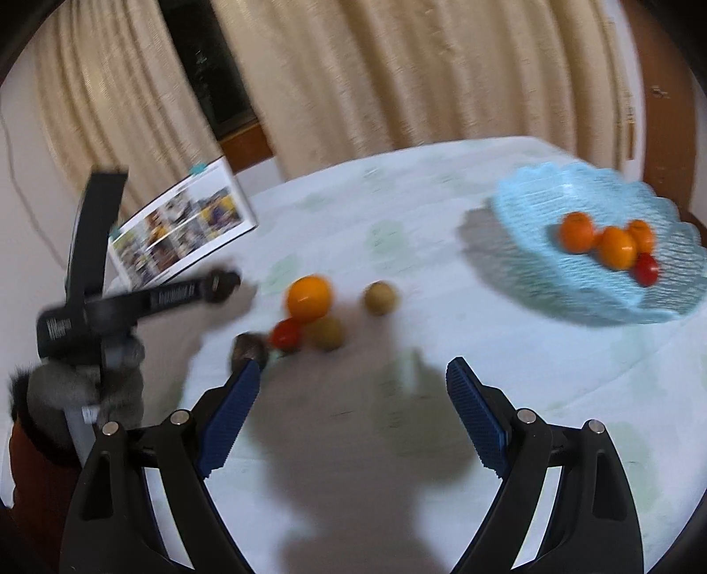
[request] How much farther into the scene does pixel (577,251) lie than pixel (399,519)? Say it as you would aloud.
[reply] Seven centimetres.
[request] Tell me by how much pixel (230,109) is farther from the camera than pixel (248,293). Say it as you would aloud.
[reply] Forty-three centimetres.
[request] camera to pixel (510,386) longer than camera to pixel (225,260)?
[reply] No.
[request] Quick check: how far is pixel (225,260) from pixel (248,293)? Say it as you would aloud.
[reply] Thirteen centimetres.
[request] So how far away from us is pixel (552,189) in this picture? Say it as you would aloud.
[reply] Twenty-one centimetres.
[request] Straight-line distance, pixel (577,251) to pixel (510,386)? Say it as you would aloud.
[reply] Fourteen centimetres.
